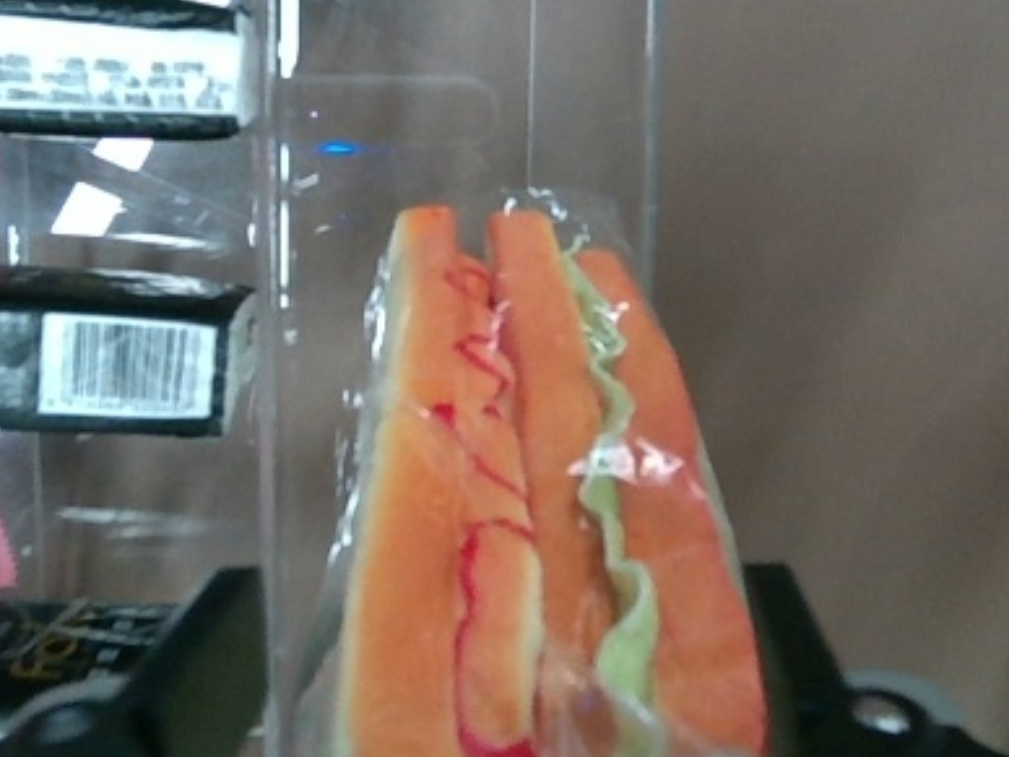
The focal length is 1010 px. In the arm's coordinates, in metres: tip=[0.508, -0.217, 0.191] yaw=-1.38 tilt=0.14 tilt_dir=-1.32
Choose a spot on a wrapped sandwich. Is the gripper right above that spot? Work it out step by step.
Wrapped sandwich: at (539, 557)
Going straight down, the gripper lands at: (510, 590)
Error right in the picture ≈ 0.002 m
Error up in the picture ≈ 0.018 m
Picture right, in the arm's axes = (cos(yaw), sin(yaw)) = (cos(-1.38), sin(-1.38)) = (0.190, -0.982)
Picture up, in the arm's axes = (-sin(yaw), cos(yaw)) = (0.982, 0.190)
Move = error right * picture right + error up * picture up = 0.002 * (0.190, -0.982) + 0.018 * (0.982, 0.190) = (0.018, 0.001) m
Target = tip + move = (0.508, -0.217) + (0.018, 0.001) = (0.526, -0.216) m
Distance to move = sqrt(0.018^2 + 0.001^2) = 0.018 m
Lined up (within 0.02 m)? 0.018 < 0.02, so yes
